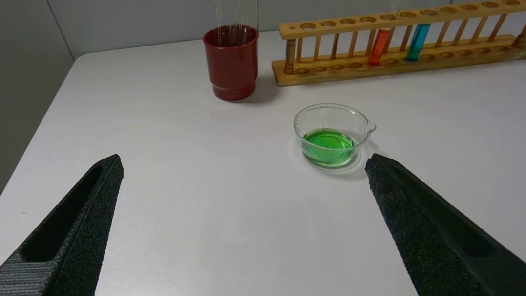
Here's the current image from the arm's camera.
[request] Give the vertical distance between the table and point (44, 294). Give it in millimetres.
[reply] 215 millimeters
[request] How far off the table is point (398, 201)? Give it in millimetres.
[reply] 192 millimeters
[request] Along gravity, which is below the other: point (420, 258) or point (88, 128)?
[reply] point (88, 128)
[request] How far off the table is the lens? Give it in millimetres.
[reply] 277 millimeters
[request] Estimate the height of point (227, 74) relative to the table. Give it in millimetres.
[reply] 47 millimeters
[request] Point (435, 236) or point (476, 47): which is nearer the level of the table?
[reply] point (476, 47)
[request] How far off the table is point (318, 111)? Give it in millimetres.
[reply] 31 millimeters
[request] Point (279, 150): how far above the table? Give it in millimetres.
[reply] 0 millimeters
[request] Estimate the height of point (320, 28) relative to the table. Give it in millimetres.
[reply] 87 millimeters
